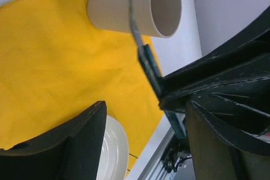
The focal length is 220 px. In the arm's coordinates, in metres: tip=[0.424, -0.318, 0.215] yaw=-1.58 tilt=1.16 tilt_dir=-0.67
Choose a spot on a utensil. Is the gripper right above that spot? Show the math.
Utensil: at (149, 63)
Going straight down, the gripper lands at: (20, 87)
Offset right in the picture ≈ -0.012 m (measured parallel to the ground, though from here the point appears right of the landing spot)
Offset up in the picture ≈ 0.029 m
Picture right, in the arm's axes = (cos(yaw), sin(yaw)) = (cos(-1.58), sin(-1.58)) = (-0.009, -1.000)
Picture up, in the arm's axes = (-sin(yaw), cos(yaw)) = (1.000, -0.009)
Move = offset right * picture right + offset up * picture up = -0.012 * (-0.009, -1.000) + 0.029 * (1.000, -0.009) = (0.029, 0.012) m
Target = tip + move = (0.424, -0.318) + (0.029, 0.012) = (0.453, -0.306) m
Length of the move = sqrt(0.029^2 + 0.012^2) = 0.031 m
Lined up (within 0.02 m)? 0.031 >= 0.02, so no
